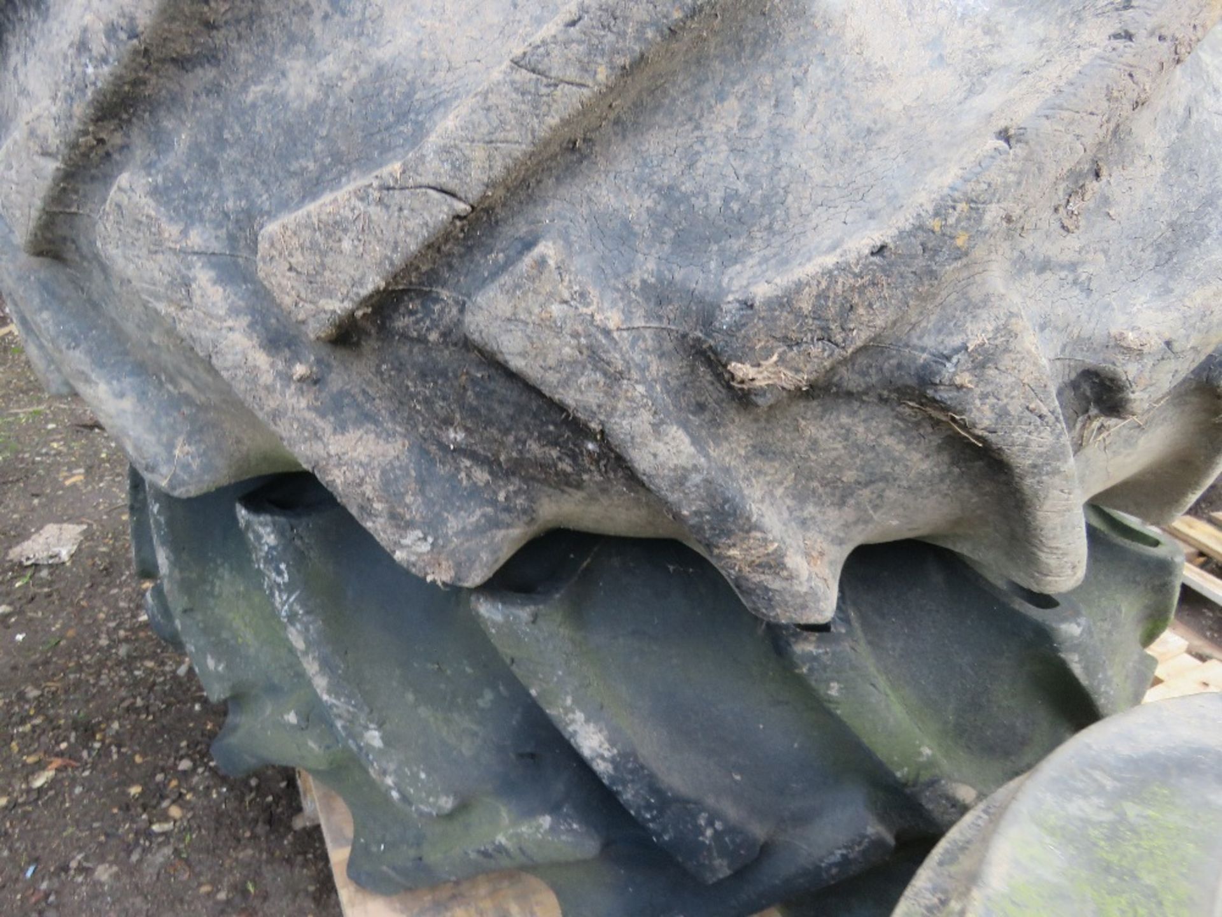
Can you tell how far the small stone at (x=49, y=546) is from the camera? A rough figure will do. roughly 201 centimeters
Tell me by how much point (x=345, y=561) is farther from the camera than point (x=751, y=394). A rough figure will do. roughly 23 centimeters
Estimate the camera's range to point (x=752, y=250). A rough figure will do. roughly 111 centimeters
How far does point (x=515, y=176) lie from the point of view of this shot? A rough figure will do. roughly 110 centimeters
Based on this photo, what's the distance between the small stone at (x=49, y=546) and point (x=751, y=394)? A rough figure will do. roughly 124 centimeters
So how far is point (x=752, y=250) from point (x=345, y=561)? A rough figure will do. roughly 47 centimeters
